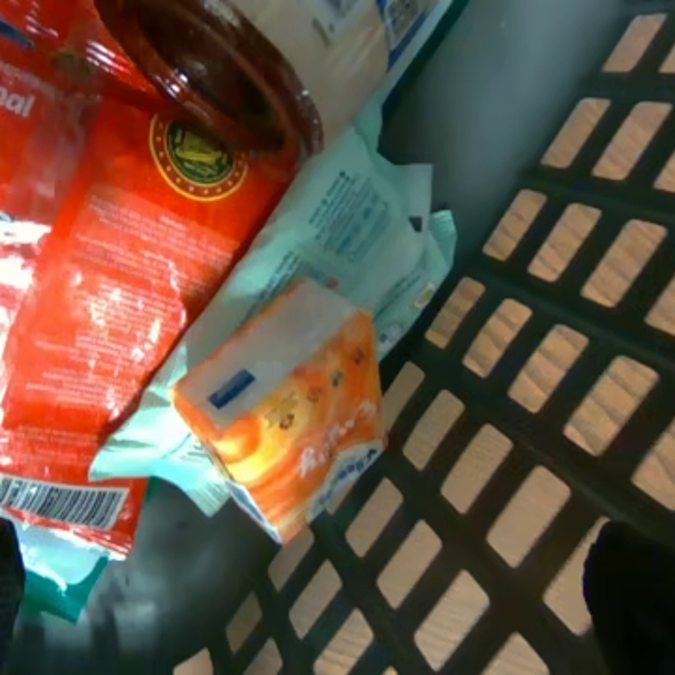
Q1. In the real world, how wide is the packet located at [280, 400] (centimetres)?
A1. 5

